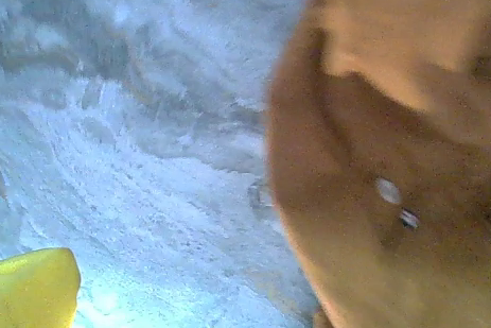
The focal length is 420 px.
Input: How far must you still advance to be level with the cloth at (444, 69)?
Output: ~4 inches.
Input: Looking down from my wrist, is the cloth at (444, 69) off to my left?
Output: No.
